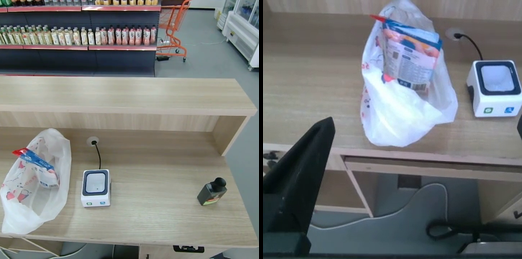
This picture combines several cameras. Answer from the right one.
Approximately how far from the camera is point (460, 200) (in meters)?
1.061

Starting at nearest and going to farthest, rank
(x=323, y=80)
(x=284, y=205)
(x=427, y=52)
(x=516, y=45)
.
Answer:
(x=284, y=205), (x=427, y=52), (x=323, y=80), (x=516, y=45)

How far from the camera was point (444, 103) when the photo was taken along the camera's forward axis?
1.516ft

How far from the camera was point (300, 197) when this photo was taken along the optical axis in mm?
90

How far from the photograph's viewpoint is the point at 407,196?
108.2cm

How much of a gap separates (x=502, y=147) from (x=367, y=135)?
25.5 centimetres

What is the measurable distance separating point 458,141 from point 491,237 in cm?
74.6

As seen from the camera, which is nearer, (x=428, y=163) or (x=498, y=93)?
(x=498, y=93)

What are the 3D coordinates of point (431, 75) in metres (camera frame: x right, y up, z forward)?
(0.079, 0.108, 0.488)

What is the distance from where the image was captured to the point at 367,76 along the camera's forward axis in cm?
39.4

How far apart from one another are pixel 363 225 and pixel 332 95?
692 mm

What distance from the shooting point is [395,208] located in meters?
1.055

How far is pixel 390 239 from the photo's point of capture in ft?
3.245

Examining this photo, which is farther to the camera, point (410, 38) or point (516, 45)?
point (516, 45)

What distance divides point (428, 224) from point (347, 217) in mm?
354

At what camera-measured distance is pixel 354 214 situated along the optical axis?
105.0cm

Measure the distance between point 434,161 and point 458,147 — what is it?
3.08 inches

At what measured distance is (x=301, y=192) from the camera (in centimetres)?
9.1

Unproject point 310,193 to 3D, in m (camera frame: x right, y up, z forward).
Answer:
(-0.034, -0.026, 0.100)

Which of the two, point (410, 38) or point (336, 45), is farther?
point (336, 45)

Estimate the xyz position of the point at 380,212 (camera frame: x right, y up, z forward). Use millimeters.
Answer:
(-57, -366, 1048)

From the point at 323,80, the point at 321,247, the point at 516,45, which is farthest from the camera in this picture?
the point at 321,247

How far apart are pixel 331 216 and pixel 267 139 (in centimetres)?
68.3
